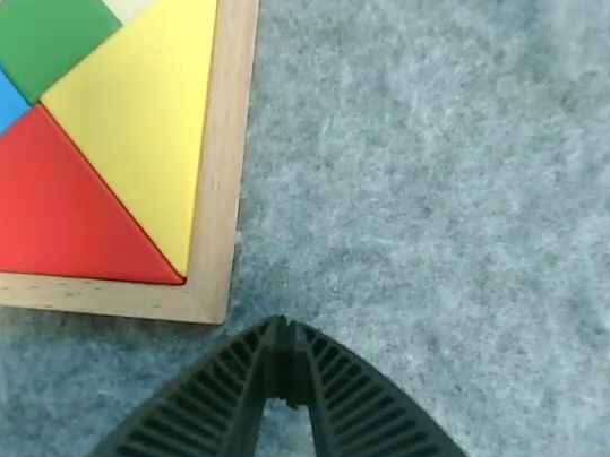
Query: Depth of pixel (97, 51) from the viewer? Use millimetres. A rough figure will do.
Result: Approx. 148 millimetres
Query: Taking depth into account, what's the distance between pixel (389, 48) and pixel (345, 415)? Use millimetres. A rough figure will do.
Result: Approx. 104 millimetres
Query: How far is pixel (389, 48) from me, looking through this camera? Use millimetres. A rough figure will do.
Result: Approx. 148 millimetres
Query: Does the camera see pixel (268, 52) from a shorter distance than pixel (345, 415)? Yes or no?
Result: No
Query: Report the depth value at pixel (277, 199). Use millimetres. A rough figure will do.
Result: Approx. 145 millimetres
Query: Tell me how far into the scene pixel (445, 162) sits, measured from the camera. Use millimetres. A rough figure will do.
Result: Approx. 140 millimetres
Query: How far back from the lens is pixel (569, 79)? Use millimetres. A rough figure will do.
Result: Approx. 140 millimetres
